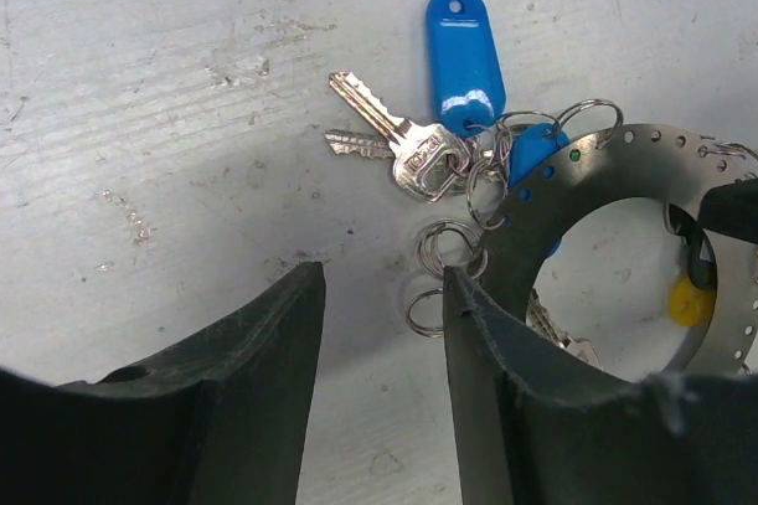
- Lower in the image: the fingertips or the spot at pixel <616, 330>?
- the spot at pixel <616, 330>
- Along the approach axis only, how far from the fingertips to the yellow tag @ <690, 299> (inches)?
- ~1.3in
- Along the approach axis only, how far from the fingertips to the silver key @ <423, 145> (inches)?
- ~2.1in
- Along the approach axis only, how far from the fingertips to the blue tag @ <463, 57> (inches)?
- ~2.8in
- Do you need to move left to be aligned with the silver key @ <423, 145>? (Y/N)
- N
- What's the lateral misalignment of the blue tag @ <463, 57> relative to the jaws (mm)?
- 25mm right
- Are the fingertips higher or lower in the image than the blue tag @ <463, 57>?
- lower
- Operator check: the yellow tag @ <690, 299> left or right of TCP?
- right
